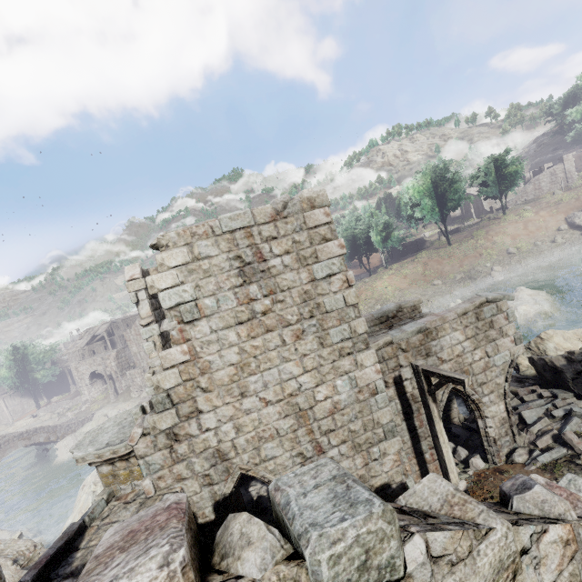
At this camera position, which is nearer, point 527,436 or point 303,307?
point 303,307

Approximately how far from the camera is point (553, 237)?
121 ft

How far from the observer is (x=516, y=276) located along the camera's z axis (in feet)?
109

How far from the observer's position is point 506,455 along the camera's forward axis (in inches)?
396

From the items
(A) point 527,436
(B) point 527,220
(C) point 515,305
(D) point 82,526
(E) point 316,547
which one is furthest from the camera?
(B) point 527,220

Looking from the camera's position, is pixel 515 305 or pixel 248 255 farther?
pixel 515 305

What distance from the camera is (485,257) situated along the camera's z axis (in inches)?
1516

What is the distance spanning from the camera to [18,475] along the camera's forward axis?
33.0 m

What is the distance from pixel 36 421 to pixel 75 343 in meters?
14.3

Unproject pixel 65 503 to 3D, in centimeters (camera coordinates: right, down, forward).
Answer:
(-1821, 1718, 2355)

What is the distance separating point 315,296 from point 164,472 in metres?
5.20

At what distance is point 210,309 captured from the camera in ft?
21.6

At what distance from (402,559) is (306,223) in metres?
6.12

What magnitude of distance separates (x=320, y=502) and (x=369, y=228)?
49.2 metres

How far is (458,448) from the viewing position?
10938 mm

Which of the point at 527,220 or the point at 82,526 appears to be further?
the point at 527,220

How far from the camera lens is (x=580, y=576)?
2.99 m

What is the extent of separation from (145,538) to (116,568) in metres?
0.21

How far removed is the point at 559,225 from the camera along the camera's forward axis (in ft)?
125

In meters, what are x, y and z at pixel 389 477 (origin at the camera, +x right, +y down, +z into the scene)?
(2.62, 4.96, 7.73)

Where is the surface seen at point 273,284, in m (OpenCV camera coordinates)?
(-0.42, -0.16, 6.92)

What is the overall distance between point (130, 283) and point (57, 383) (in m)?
73.9

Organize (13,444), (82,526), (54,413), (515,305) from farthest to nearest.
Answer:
(54,413) → (13,444) → (515,305) → (82,526)
